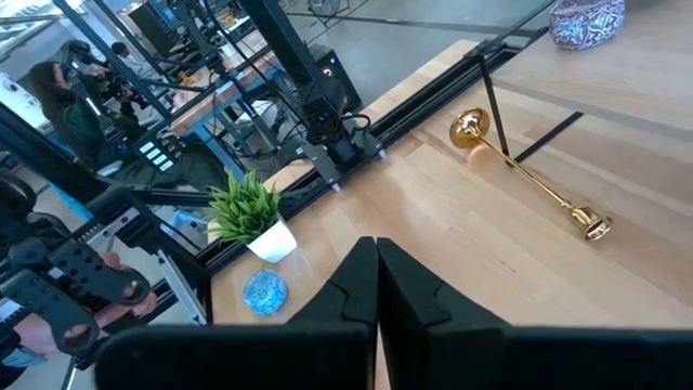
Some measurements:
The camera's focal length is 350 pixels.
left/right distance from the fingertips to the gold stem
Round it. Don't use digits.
Right twenty-four centimetres.
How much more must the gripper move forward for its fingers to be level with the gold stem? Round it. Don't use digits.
Thirty-one centimetres.
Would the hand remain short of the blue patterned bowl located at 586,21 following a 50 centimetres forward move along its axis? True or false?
False.
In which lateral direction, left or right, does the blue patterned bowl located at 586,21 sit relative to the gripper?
Right.
